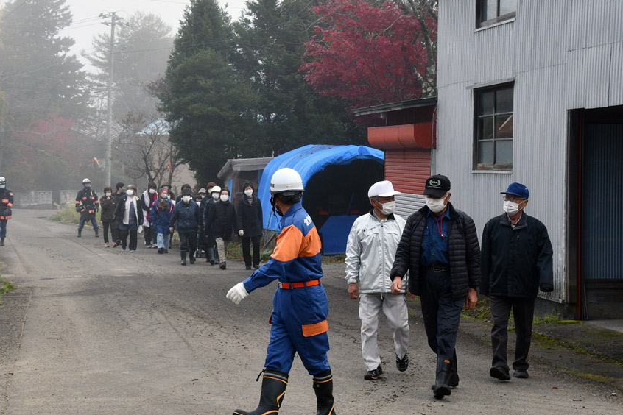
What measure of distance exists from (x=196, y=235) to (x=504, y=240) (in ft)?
41.6

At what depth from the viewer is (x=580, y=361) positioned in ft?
28.5

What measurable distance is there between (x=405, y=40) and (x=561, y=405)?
720 inches

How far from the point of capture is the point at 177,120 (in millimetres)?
32118

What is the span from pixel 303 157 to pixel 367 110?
5580mm

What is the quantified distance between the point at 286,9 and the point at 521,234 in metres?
25.3

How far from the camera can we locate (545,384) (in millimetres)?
7394

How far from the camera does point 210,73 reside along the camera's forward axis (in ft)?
97.9

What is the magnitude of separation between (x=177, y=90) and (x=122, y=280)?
52.3ft

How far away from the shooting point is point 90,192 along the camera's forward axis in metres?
27.3

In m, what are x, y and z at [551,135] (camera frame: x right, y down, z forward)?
(3.39, -1.02, 11.12)

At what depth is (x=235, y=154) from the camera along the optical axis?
2984 cm

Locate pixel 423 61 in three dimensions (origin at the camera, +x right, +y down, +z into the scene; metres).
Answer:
(3.44, -4.49, 23.92)

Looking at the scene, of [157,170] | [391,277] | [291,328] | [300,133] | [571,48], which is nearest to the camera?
[291,328]

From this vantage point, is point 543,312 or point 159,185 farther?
point 159,185

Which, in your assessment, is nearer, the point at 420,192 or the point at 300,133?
the point at 420,192

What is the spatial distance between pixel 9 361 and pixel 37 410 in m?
2.23

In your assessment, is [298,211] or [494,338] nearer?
[298,211]

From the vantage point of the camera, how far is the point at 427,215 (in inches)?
283

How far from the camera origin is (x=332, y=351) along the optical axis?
28.8 feet

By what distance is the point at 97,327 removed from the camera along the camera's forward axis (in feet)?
33.8

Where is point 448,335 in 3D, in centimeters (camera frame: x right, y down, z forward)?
(118, 111, 683)

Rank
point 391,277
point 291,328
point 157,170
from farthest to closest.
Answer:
point 157,170 → point 391,277 → point 291,328
